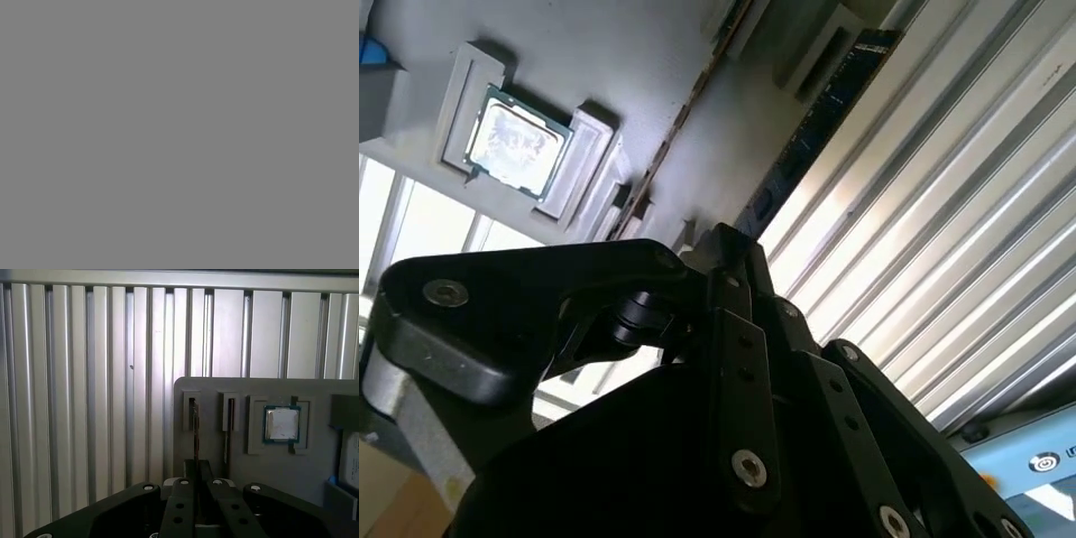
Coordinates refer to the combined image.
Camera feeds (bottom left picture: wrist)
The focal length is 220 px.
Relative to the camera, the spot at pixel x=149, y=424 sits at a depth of 231 mm.
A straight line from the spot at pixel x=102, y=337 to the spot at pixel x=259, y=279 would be 168 mm long.
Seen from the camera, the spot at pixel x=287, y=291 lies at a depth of 222 mm.
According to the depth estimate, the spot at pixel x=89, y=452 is 233 mm from the camera.
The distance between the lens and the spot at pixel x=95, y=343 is 222 mm.
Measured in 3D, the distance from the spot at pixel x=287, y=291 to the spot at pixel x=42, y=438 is 293 mm.
